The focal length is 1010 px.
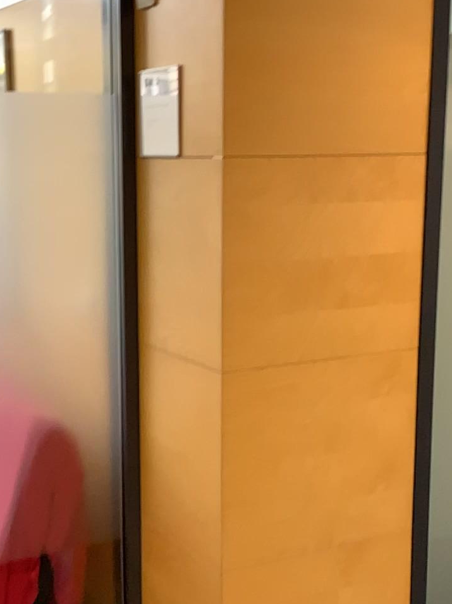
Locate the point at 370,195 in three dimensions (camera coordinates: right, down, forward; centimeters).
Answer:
(36, -26, 252)

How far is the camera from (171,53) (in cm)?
242

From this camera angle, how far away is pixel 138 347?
109 inches

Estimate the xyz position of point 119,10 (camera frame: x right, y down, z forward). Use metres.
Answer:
(-0.28, -0.75, 2.60)

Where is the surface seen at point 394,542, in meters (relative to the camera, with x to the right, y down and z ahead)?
(0.45, 0.65, 2.73)

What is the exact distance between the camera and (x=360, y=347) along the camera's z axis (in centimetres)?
257

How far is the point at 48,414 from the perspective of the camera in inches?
106

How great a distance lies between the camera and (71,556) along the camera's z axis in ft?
9.32

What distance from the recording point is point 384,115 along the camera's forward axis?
2.51m

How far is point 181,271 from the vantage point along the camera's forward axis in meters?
2.48

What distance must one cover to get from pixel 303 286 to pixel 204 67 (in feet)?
1.86

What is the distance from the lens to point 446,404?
2941 millimetres

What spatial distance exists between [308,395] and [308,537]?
373 mm

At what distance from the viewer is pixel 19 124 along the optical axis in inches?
100
